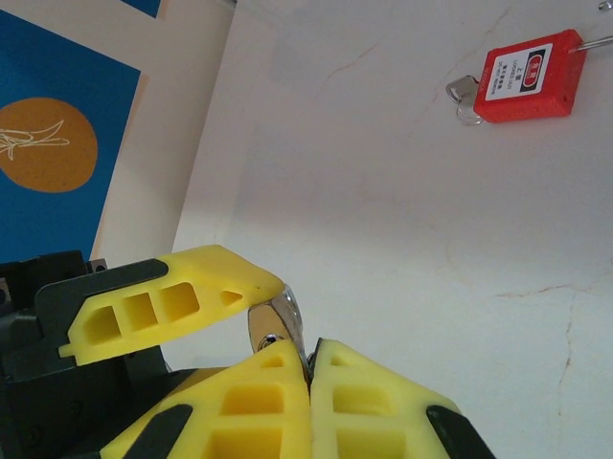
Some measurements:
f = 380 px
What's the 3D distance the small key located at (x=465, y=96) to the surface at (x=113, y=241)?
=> Measured point to point, the small key located at (x=465, y=96) and the surface at (x=113, y=241) are 657 millimeters apart.
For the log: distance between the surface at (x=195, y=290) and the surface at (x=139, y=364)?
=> Measured in 3D, the distance from the surface at (x=195, y=290) to the surface at (x=139, y=364) is 70 millimeters.
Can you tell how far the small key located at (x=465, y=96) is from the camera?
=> Relative to the camera, the small key located at (x=465, y=96) sits at a depth of 240 millimeters.
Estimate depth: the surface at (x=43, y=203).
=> The scene depth at the surface at (x=43, y=203) is 634 millimeters.
